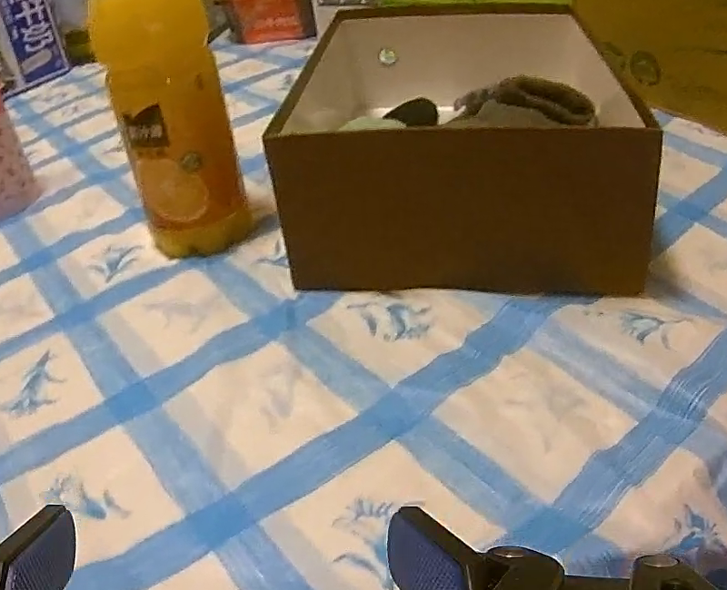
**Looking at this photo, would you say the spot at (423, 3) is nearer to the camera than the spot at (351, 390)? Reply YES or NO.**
NO

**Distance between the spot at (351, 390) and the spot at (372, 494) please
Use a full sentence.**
A string stretched from the spot at (351, 390) to the spot at (372, 494) would measure 7.6 centimetres.

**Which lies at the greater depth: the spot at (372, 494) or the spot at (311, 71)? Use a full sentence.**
Between the spot at (372, 494) and the spot at (311, 71), the one lying at greater depth is the spot at (311, 71).

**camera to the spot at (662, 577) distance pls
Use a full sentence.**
Measured from the camera, the spot at (662, 577) is 8.8 centimetres away.

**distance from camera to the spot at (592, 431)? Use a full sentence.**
Measured from the camera, the spot at (592, 431) is 34.4 centimetres away.

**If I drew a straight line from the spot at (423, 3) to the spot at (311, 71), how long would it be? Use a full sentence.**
The vector from the spot at (423, 3) to the spot at (311, 71) has a length of 37.3 centimetres.

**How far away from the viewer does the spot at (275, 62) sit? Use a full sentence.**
Measured from the camera, the spot at (275, 62) is 93.1 centimetres away.

